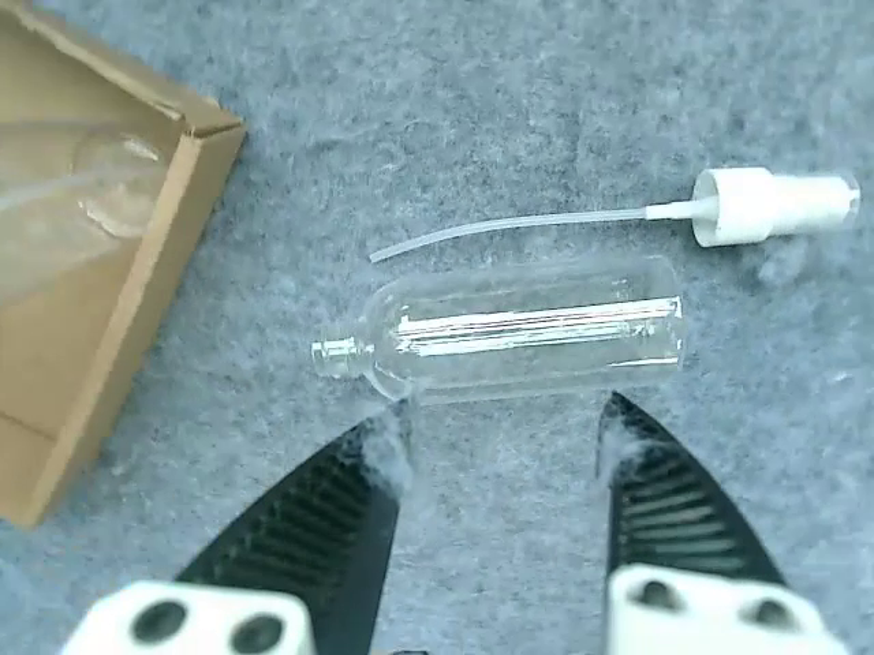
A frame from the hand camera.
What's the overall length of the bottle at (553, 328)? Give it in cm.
13.0
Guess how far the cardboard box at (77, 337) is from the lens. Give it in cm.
22.3
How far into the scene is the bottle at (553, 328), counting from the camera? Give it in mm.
214
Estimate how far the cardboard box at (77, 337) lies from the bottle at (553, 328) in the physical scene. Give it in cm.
17.0
